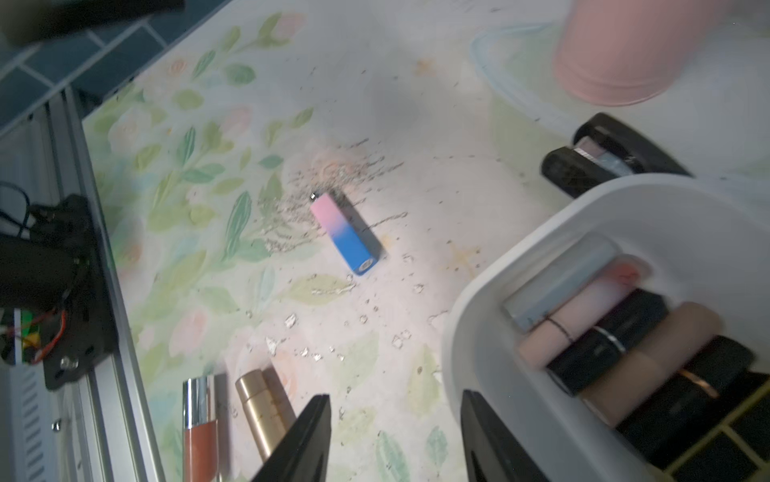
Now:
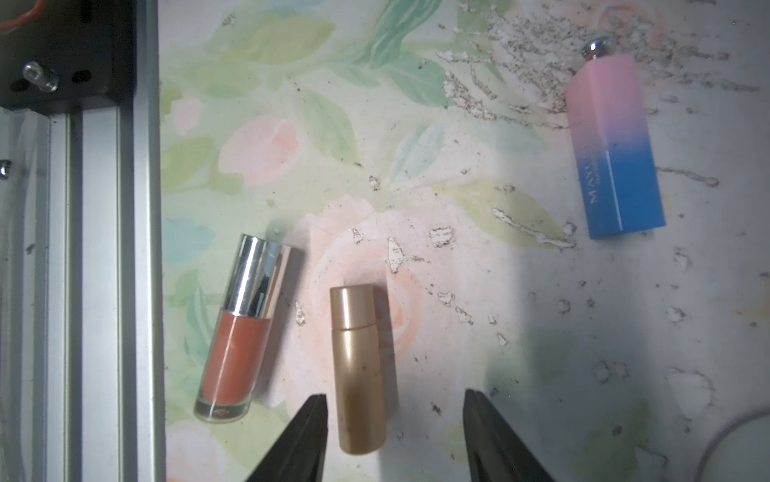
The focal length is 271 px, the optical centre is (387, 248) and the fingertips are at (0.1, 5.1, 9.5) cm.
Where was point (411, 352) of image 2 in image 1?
[298, 395]
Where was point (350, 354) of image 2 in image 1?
[254, 413]
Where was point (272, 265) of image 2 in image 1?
[204, 389]
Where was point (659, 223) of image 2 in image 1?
[377, 252]
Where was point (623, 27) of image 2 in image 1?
[334, 172]
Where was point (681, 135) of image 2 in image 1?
[380, 203]
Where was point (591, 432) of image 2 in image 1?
[407, 380]
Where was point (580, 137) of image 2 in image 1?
[330, 234]
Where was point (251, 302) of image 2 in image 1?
[195, 415]
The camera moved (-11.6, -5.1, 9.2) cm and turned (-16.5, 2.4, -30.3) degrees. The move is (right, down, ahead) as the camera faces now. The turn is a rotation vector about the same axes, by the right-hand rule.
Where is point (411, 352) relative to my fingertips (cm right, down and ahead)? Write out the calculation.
In image 1: (298, 395)
Lens distortion: small
Without the rotation = (298, 395) rotated by (16.5, -2.4, 30.3) degrees = (254, 249)
Disparity in x = 254 - 411 = -157 px
Pixels from centre = 254 - 387 = -133 px
Depth = (focal length * move right - pixels from centre * move ahead) / disparity = (271 * (-11.6) - (-133) * 9.2) / (-157) = (-3143.6 - (-1223.6)) / (-157) = -1920 / (-157) = 12.2 cm
Right of the camera ~ 1.1 cm
Down from the camera ~ 4.4 cm
Offset = (right, down, depth) - fingertips = (1.1, 4.4, 12.2) - (0.1, 5.1, 9.5) = (1.0, -0.7, 2.7) cm
Would closing now pinch that exact spot? no
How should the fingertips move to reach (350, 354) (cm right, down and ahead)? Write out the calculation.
In image 1: (254, 413)
Lens distortion: small
Without the rotation = (254, 413) rotated by (16.5, -2.4, 30.3) degrees = (209, 243)
Disparity in x = 209 - 350 = -141 px
Pixels from centre = 209 - 387 = -178 px
Depth = (focal length * move right - pixels from centre * move ahead) / disparity = (271 * (-11.6) - (-178) * 9.2) / (-141) = (-3143.6 - (-1637.6)) / (-141) = -1506 / (-141) = 10.7 cm
Right of the camera ~ -1.4 cm
Down from the camera ~ 3.9 cm
Offset = (right, down, depth) - fingertips = (-1.4, 3.9, 10.7) - (0.1, 5.1, 9.5) = (-1.5, -1.2, 1.2) cm
Would closing now pinch that exact spot? maybe
